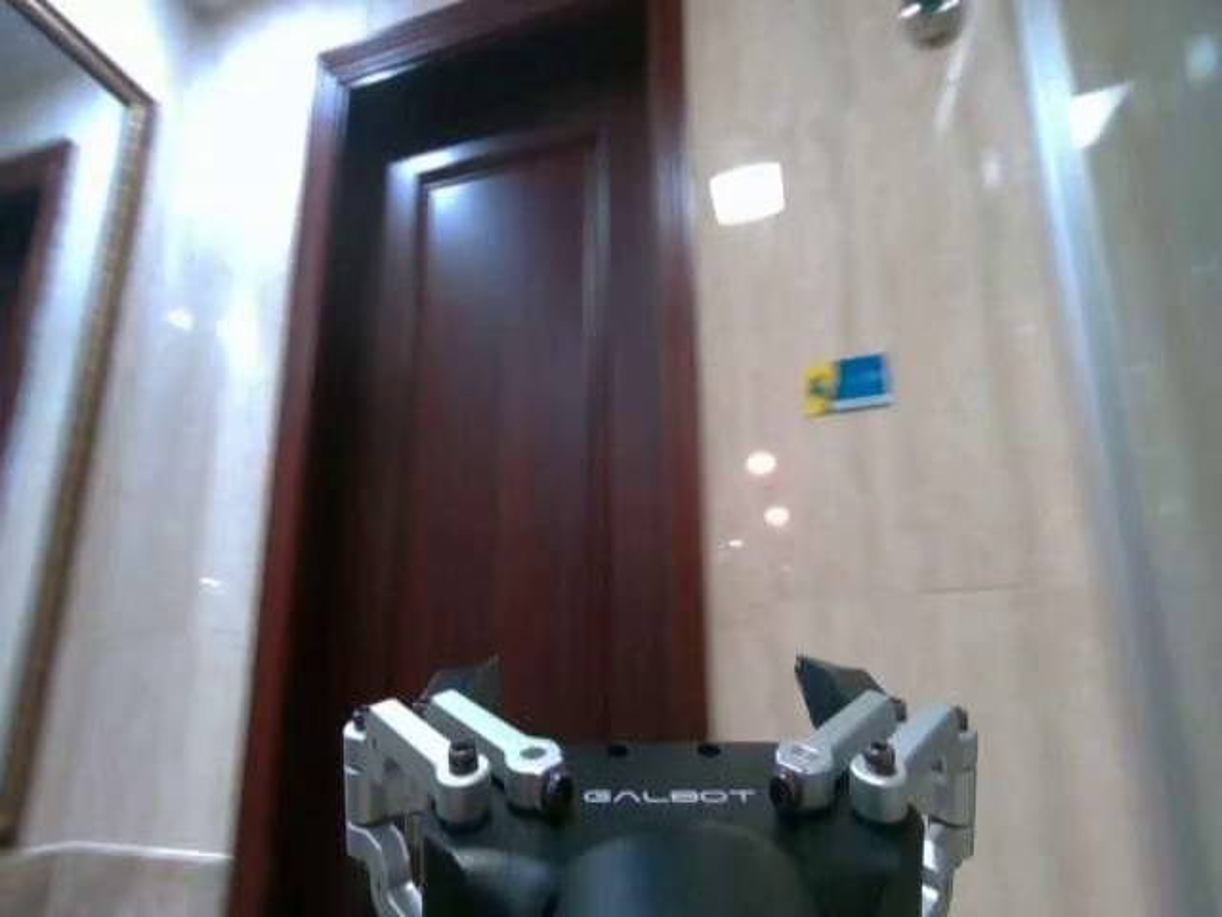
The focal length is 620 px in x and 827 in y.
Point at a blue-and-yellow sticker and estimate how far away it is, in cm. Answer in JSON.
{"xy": [854, 383], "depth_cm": 92.5}
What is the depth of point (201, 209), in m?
1.387
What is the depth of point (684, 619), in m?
0.905
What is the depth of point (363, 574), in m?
1.208
